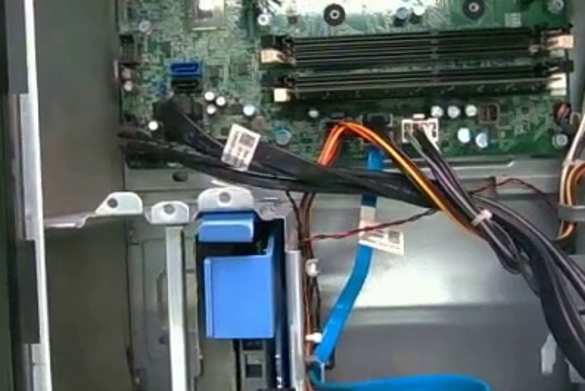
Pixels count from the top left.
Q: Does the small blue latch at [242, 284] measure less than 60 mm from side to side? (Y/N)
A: Y.
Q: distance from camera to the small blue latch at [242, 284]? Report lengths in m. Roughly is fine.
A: Roughly 0.18 m from the viewpoint.
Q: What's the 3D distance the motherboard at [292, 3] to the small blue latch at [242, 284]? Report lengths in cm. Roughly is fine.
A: I'd say 19 cm.
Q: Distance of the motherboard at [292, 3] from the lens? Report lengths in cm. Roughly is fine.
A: About 32 cm.
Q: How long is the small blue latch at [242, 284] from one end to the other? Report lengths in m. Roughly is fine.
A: It's about 0.04 m long.
